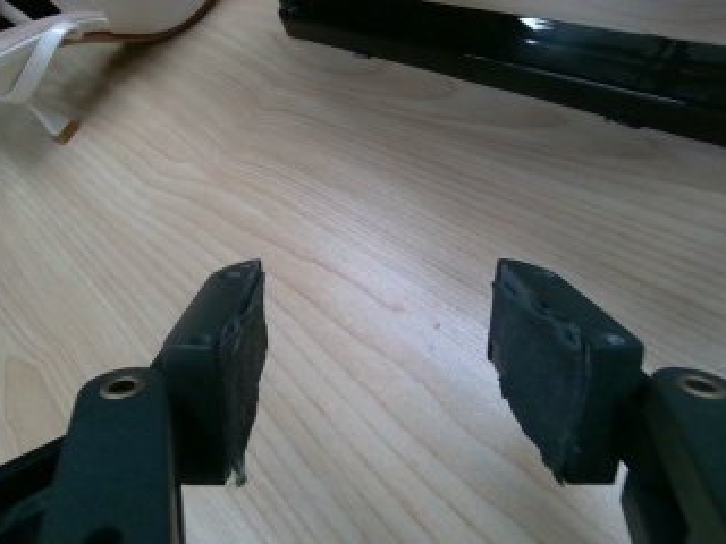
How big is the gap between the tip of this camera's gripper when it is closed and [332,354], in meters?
0.064

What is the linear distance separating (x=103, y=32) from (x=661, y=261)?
342 mm

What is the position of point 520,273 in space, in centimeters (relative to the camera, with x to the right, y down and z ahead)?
(3.0, 0.0, 9.5)

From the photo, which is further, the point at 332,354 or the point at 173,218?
the point at 173,218

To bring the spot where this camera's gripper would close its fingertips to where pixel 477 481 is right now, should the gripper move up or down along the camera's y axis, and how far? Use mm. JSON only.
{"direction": "down", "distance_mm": 51}

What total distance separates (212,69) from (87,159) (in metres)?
0.095

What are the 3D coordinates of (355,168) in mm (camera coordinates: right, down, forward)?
(-4, -44, 212)

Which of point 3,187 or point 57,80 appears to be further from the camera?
point 57,80

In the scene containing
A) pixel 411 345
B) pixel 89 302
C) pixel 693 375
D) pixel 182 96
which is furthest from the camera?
pixel 182 96

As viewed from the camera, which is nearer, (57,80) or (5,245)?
(5,245)

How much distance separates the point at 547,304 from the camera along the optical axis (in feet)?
0.266

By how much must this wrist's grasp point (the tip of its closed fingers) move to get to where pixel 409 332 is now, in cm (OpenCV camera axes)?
(1.2, 1.4, 5.3)

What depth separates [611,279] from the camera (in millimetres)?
152

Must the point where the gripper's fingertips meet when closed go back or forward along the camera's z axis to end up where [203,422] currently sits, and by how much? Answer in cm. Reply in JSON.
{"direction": "back", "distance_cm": 4.3}

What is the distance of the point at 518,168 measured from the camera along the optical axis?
18.3 cm

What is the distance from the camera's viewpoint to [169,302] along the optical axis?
0.689 ft

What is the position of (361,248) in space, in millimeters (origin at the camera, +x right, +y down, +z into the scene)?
(-1, -9, 189)

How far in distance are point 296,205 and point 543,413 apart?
153 mm

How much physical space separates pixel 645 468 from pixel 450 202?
0.425 ft

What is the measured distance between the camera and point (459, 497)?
0.447 feet

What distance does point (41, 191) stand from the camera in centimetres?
29.5

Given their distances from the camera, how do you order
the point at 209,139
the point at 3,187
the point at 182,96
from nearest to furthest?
the point at 209,139 < the point at 182,96 < the point at 3,187

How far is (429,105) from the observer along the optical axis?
215 mm

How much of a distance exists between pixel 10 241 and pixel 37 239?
0.082 feet

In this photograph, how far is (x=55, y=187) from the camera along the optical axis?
0.957 ft

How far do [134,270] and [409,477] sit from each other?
16.0 centimetres

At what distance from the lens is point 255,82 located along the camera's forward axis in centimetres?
27.1
